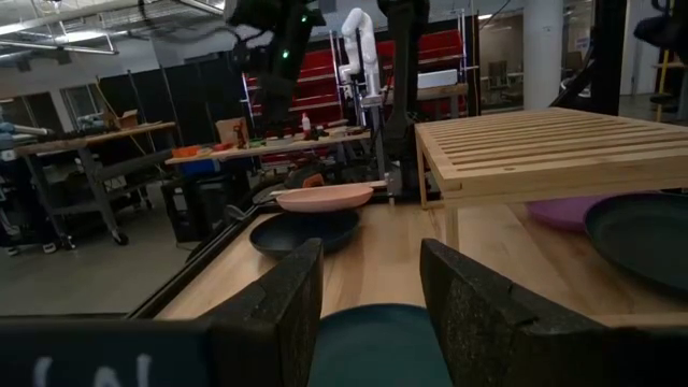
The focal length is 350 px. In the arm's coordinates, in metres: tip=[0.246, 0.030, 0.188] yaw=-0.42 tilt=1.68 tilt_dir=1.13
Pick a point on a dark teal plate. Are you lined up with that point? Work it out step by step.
Dark teal plate: pixel (378, 350)
Going straight down, the gripper lands: below the picture
Gap right in the picture ≈ -0.002 m
Gap up in the picture ≈ 0.190 m
Picture right, in the arm's axes = (cos(yaw), sin(yaw)) = (cos(-0.42), sin(-0.42)) = (0.913, -0.408)
Picture up, in the arm's axes = (-sin(yaw), cos(yaw)) = (0.408, 0.913)
Move = gap right × picture right + gap up × picture up = -0.002 × (0.913, -0.408) + 0.190 × (0.408, 0.913) = (0.076, 0.174) m
New position = tip + move = (0.246, 0.030) + (0.076, 0.174) = (0.322, 0.204) m
Distance to move = √(0.076² + 0.174²) = 0.190 m
Lined up (within 0.02 m)? 0.190 ≥ 0.02, so no
